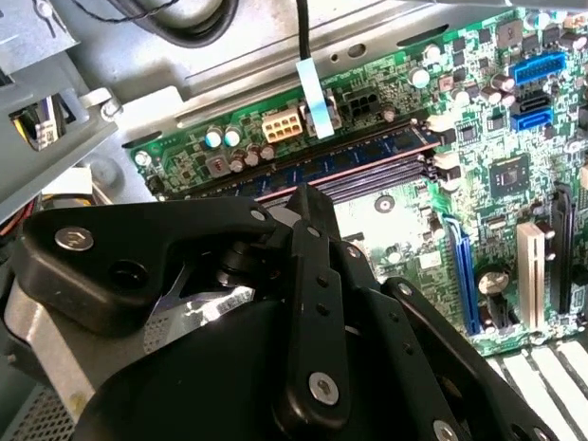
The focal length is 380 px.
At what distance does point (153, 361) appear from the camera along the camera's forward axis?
6.1cm

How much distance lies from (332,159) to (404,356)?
121mm

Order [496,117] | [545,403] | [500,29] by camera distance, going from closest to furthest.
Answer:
1. [500,29]
2. [496,117]
3. [545,403]

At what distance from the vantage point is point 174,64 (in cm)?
19.4

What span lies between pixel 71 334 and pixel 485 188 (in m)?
0.218

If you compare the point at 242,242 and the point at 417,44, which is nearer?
the point at 242,242

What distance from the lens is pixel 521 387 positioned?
272mm

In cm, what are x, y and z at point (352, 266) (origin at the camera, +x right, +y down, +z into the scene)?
(1.8, 1.4, 11.4)

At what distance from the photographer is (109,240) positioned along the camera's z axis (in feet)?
0.241

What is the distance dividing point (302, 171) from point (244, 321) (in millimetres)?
115

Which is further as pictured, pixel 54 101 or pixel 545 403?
pixel 545 403

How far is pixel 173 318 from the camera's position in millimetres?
221

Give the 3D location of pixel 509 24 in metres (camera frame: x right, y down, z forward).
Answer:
(0.100, -0.091, 0.171)

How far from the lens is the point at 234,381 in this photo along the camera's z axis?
0.065m

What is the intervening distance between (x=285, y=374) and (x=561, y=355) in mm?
308

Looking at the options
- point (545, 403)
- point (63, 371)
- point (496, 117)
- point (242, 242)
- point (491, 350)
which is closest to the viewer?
point (63, 371)

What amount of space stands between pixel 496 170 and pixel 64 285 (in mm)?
217

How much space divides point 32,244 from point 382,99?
0.168 meters

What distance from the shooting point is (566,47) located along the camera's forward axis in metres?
0.178

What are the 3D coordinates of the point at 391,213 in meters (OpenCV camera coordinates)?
(0.058, -0.004, 0.226)

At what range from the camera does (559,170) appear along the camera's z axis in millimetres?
213

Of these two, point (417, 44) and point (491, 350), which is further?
point (491, 350)

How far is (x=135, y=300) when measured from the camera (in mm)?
65
